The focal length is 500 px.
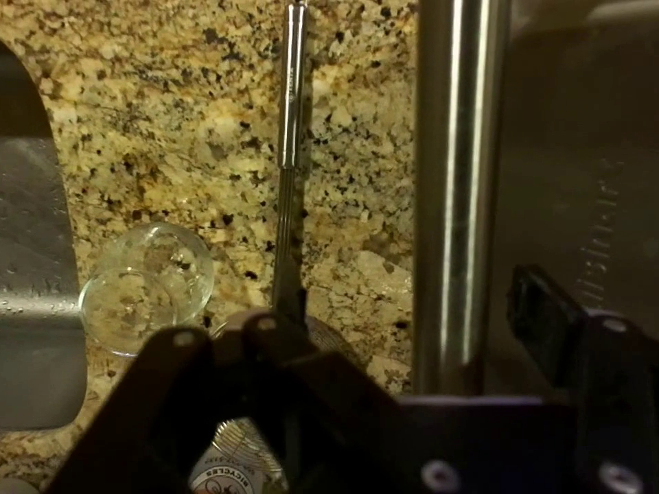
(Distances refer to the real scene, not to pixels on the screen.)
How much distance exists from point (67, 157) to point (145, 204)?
7.3 cm

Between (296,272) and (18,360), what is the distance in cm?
37.1

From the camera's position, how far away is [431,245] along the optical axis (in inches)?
4.90

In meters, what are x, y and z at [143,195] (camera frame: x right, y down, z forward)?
(-0.159, -0.044, 0.426)

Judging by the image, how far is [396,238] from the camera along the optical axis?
1.418 ft

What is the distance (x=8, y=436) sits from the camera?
0.509m

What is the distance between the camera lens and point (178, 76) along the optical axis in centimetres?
39.4

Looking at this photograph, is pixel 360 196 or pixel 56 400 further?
pixel 56 400

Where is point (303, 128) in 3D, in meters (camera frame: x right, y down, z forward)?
(-0.021, -0.096, 0.405)

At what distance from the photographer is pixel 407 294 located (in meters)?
0.449

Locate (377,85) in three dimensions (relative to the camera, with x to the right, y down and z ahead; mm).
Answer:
(37, -126, 393)

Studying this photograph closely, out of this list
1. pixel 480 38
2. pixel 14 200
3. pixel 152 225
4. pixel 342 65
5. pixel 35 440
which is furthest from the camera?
pixel 14 200

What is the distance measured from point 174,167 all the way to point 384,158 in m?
0.174

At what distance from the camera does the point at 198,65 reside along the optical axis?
39.1 cm

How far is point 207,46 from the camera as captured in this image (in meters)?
0.387

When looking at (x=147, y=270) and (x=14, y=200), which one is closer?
(x=147, y=270)

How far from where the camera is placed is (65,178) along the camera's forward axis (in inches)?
16.64

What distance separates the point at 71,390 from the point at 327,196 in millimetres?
346

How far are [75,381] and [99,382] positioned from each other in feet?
0.217

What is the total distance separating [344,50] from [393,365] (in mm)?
279

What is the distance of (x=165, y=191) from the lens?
42.4 centimetres

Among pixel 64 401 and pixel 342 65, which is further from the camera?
pixel 64 401

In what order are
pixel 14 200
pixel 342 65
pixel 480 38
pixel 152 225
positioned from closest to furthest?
pixel 480 38 → pixel 342 65 → pixel 152 225 → pixel 14 200
